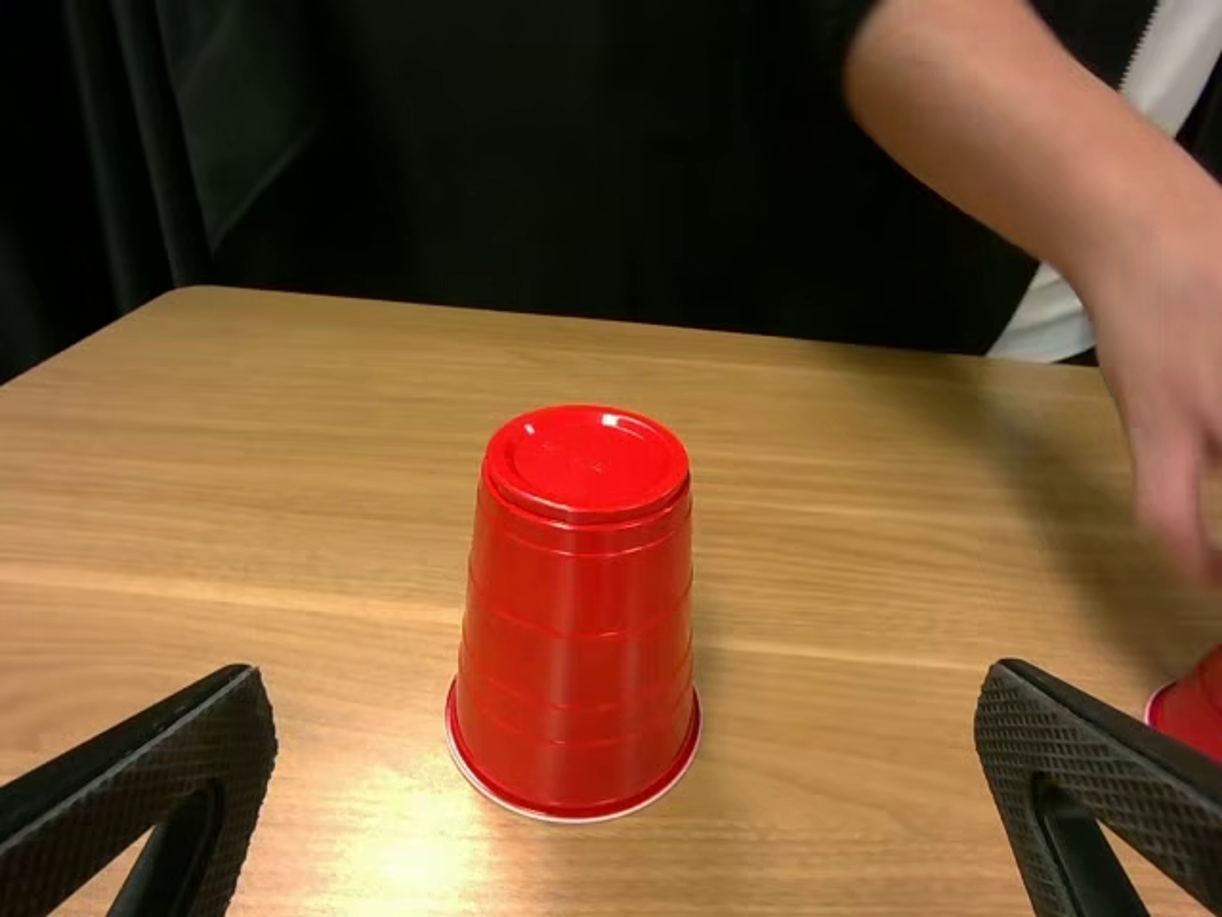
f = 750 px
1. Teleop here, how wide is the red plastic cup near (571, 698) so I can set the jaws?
7 cm
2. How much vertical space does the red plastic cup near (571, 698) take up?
11 cm
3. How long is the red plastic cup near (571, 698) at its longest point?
14 cm
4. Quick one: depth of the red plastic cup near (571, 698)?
22 cm
